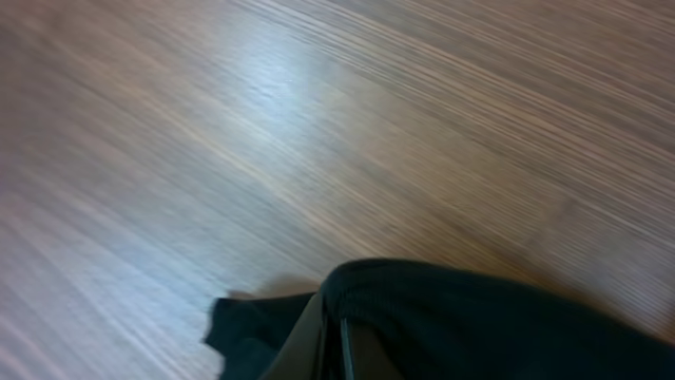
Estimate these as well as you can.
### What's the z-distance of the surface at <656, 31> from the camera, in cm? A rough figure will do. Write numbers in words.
Nineteen centimetres.

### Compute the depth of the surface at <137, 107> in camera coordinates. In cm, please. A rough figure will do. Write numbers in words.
Twenty-four centimetres.

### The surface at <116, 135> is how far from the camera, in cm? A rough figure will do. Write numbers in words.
Twenty-five centimetres.

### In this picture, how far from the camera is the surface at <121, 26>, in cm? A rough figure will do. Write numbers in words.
Twenty-five centimetres.

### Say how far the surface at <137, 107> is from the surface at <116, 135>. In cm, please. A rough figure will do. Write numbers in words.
Three centimetres.

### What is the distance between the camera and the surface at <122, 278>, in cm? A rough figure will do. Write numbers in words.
Twenty-four centimetres.

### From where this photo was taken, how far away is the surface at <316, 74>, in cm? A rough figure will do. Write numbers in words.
Twenty-two centimetres.

